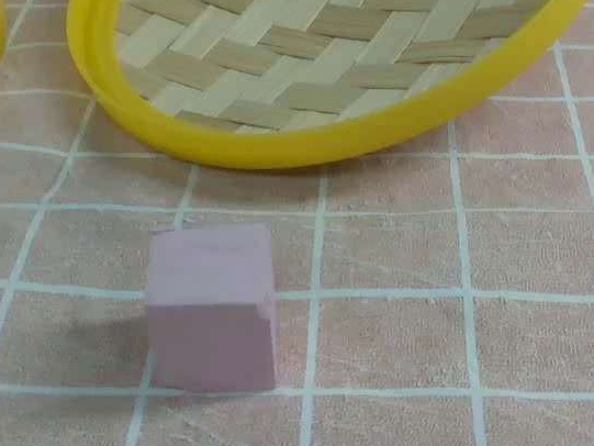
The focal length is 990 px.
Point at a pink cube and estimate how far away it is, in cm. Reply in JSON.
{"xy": [211, 292], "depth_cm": 26.4}
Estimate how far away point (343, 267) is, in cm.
32.1
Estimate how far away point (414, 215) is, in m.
0.340
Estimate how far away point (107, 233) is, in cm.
33.7
